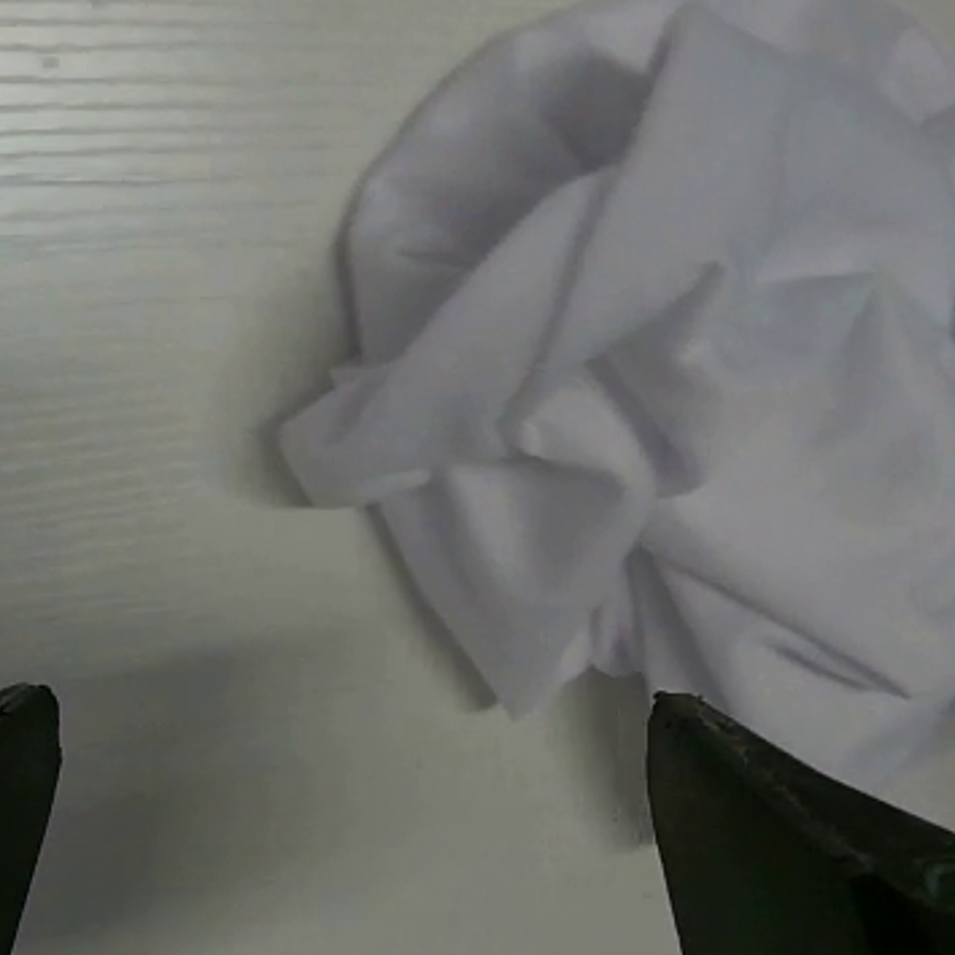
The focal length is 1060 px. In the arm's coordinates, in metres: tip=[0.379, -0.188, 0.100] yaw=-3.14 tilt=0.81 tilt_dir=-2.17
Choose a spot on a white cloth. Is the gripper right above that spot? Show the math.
White cloth: pixel (732, 403)
Going straight down, the gripper lands at: (154, 589)
Offset right in the image ≈ 0.078 m
Offset up in the image ≈ 0.041 m
Image right, in the arm's axes = (cos(yaw), sin(yaw)) = (cos(-3.14), sin(-3.14)) = (-1.000, -0.002)
Image up, in the arm's axes = (-sin(yaw), cos(yaw)) = (0.002, -1.000)
Move = offset right × image right + offset up × image up = 0.078 × (-1.000, -0.002) + 0.041 × (0.002, -1.000) = (-0.078, -0.041) m
New position = tip + move = (0.379, -0.188) + (-0.078, -0.041) = (0.301, -0.229) m
Length of the move = √((-0.078)² + (-0.041)²) = 0.088 m
Lined up (within 0.02 m)? 0.088 ≥ 0.02, so no
